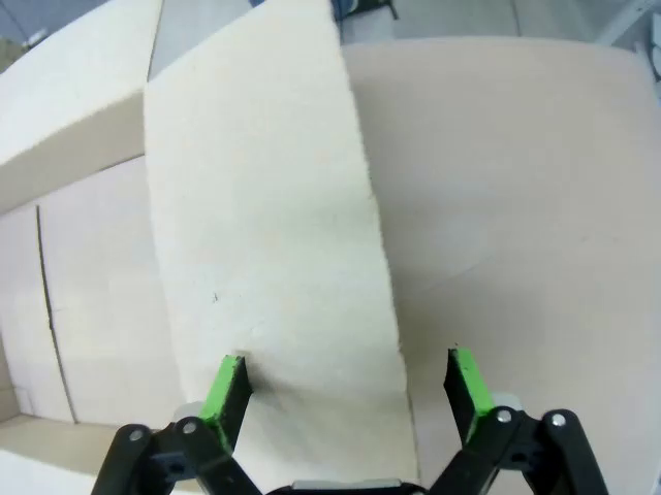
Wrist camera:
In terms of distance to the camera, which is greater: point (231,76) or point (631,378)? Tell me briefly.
Comparing how far point (231,76) and point (631,378) are from the camera, the farther is point (631,378).
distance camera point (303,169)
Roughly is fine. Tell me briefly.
The z-distance from the camera to point (303,169) is 14 cm.
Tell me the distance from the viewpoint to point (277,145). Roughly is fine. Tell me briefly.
The estimated depth of point (277,145) from the camera is 15 cm.
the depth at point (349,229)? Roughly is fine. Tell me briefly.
The distance between the lens and point (349,229) is 14 cm.
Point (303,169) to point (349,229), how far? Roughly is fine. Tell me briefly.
The 3D distance between point (303,169) and point (349,229) comes to 3 cm.
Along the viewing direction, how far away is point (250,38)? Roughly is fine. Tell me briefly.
The z-distance from the camera to point (250,38) is 15 cm.
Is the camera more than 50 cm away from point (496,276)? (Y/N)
N
